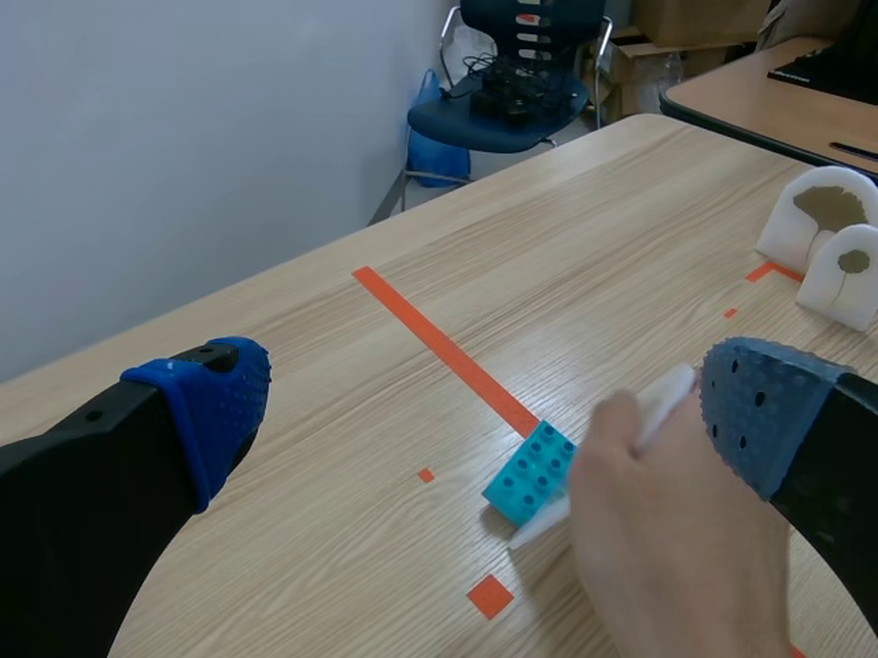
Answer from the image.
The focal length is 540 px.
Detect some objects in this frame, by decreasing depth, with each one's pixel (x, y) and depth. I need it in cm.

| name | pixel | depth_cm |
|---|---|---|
| cardboard box | [633, 76] | 210.7 |
| blue plastic bag | [425, 155] | 200.5 |
| blue chair | [549, 36] | 162.2 |
| black cable bundle | [511, 91] | 155.3 |
| white bookend | [822, 202] | 46.6 |
| teal toy block | [537, 472] | 33.7 |

